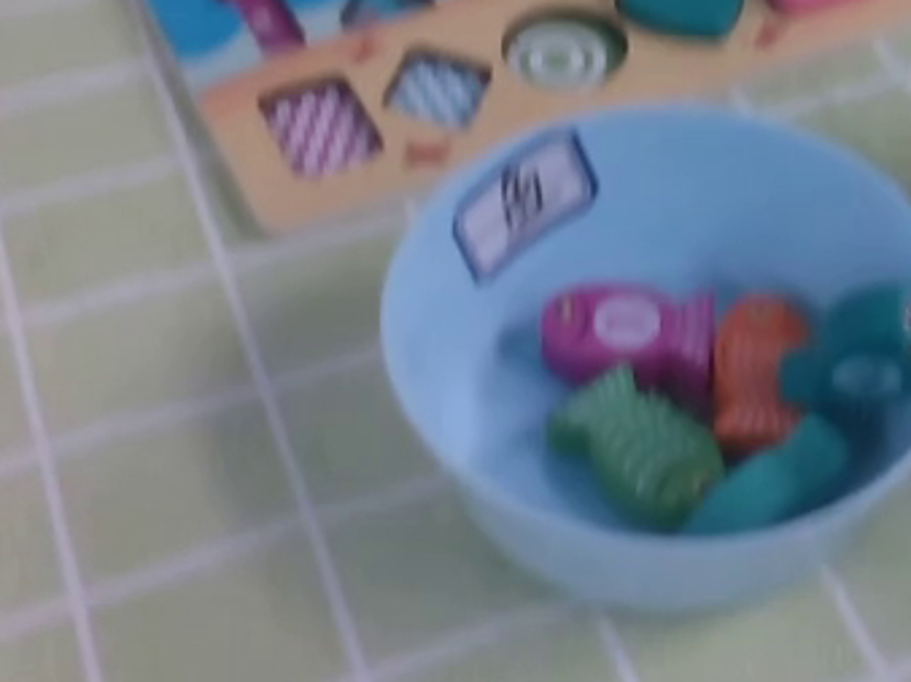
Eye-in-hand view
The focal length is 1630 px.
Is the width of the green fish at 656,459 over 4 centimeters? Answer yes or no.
no

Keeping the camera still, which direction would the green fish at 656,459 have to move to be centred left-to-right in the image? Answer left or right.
left

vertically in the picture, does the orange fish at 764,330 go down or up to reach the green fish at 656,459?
down

